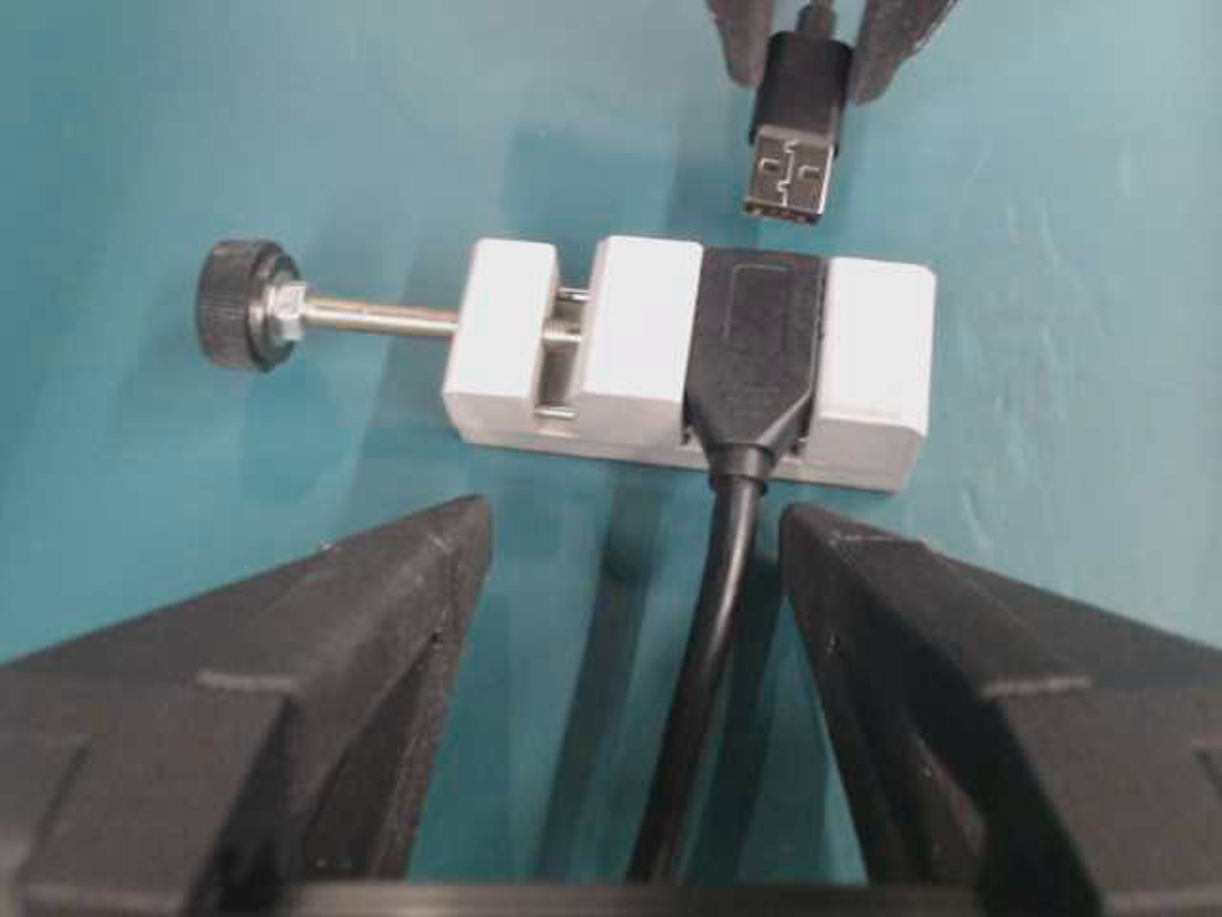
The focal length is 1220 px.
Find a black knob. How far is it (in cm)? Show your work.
Location: (239, 272)
Edge pixels: (239, 368), (252, 241)
Apparent size = sqrt((252 - 239)^2 + (368 - 241)^2) = 128 px
Actual size ≈ 1.8 cm
Distance = focal length * actual size / apparent size = 1220 * 1.8 / 128 = 17.2 cm
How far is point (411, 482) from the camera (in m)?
0.184
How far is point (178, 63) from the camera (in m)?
0.218
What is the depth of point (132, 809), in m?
0.068
